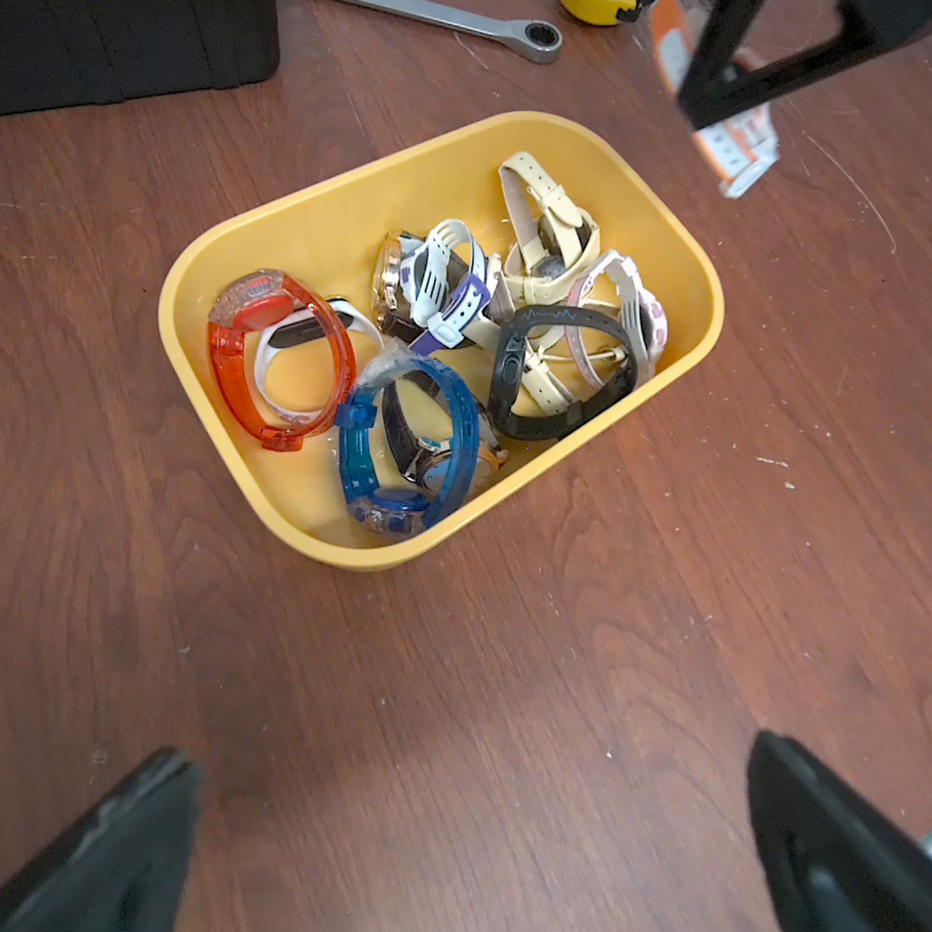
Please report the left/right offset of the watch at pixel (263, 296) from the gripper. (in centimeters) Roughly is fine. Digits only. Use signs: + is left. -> +10
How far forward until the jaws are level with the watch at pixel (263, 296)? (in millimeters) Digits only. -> 195
